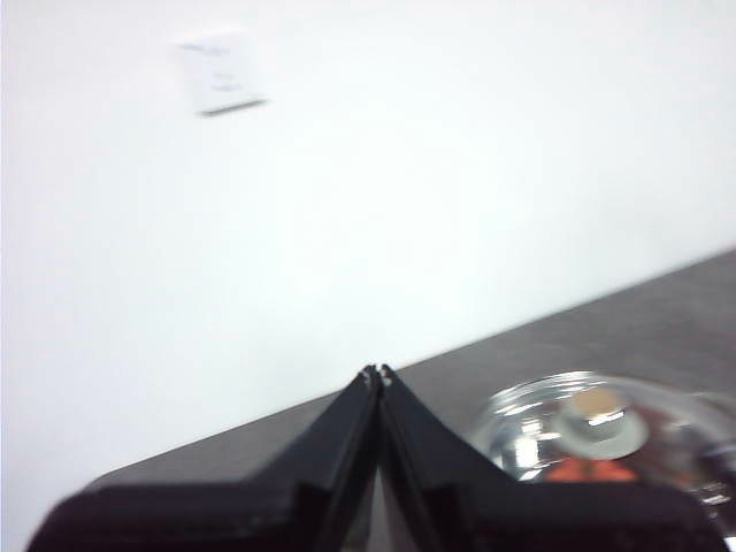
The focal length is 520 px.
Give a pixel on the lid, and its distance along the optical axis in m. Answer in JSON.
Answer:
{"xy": [598, 431], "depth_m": 0.426}

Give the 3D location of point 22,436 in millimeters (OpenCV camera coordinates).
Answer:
(-494, 223, 730)

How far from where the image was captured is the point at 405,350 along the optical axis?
912 millimetres

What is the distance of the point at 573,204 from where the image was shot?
3.045ft

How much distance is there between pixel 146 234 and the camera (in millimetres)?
728

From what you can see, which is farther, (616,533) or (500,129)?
(500,129)

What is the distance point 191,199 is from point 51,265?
0.202 meters

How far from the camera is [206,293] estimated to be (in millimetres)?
771

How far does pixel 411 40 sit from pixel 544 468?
598 millimetres

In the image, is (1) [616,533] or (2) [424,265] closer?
(1) [616,533]

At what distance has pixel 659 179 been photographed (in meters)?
0.977

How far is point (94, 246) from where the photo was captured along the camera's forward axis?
714 millimetres

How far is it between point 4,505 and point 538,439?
0.741 m

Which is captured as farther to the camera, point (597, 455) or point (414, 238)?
point (414, 238)

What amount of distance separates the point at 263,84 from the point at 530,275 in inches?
21.71

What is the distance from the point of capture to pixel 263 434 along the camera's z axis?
80.9 centimetres

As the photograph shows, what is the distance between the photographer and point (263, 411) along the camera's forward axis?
85.5 cm

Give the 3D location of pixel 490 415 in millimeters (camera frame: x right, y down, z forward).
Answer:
(117, 143, 535)
